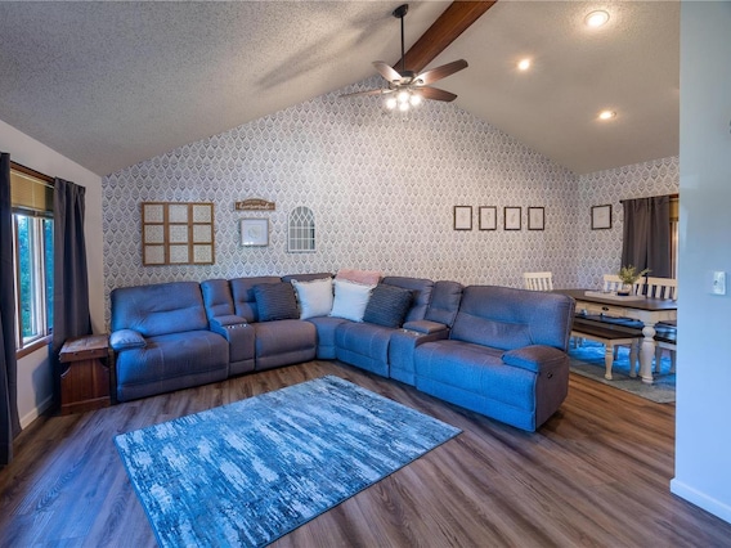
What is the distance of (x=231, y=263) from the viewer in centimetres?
489

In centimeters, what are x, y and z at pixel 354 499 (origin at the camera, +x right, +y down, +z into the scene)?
(-6, 119, 199)

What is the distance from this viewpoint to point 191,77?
288 centimetres

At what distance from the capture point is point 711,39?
6.28 feet

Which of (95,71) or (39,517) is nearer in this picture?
(39,517)

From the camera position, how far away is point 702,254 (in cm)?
198

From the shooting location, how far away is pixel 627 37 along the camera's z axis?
3894mm

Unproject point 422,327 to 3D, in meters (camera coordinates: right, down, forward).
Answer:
(0.56, 0.53, 3.76)

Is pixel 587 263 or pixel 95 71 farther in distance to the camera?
pixel 587 263

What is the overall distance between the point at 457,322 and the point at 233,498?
2521mm

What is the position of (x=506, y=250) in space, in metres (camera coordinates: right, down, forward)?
(2.41, -0.41, 6.61)

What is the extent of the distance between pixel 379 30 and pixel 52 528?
4.52 m

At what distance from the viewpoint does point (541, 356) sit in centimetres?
279

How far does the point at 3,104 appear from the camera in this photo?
2.24m

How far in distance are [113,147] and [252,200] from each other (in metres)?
1.70

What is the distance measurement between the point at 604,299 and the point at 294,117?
174 inches

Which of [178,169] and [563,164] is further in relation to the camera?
[563,164]

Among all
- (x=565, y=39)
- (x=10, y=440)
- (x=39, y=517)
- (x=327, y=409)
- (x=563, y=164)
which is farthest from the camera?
(x=563, y=164)

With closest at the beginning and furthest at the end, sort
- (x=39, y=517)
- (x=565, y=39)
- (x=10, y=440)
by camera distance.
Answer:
1. (x=39, y=517)
2. (x=10, y=440)
3. (x=565, y=39)

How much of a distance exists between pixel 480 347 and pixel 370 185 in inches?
124

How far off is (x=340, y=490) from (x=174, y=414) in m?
1.70

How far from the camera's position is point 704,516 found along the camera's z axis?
76.0 inches

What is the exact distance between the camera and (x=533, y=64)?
15.0 ft
